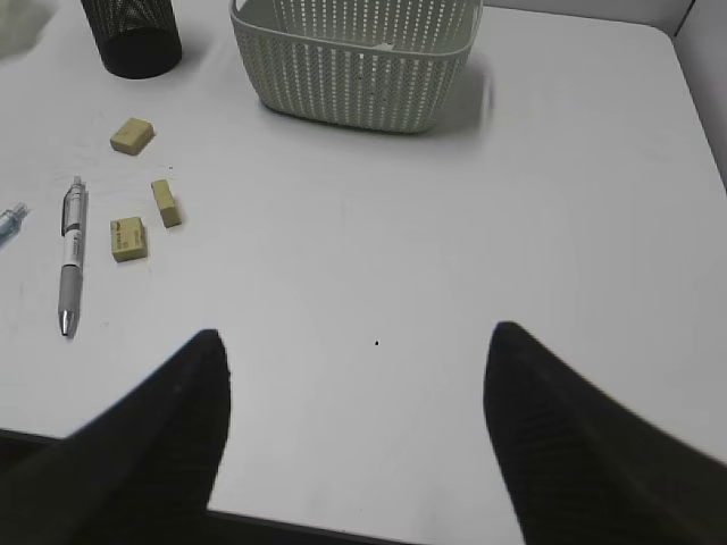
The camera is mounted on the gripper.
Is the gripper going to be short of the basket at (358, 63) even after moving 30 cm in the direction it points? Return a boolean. True
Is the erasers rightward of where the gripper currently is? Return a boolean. False
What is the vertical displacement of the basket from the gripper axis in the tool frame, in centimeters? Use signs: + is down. -2.6
